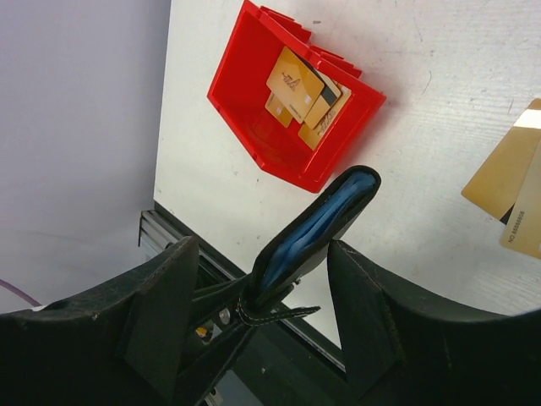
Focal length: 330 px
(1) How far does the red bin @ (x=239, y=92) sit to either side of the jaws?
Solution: Left by 3.3 centimetres.
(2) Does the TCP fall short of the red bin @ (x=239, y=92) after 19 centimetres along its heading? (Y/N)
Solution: Y.
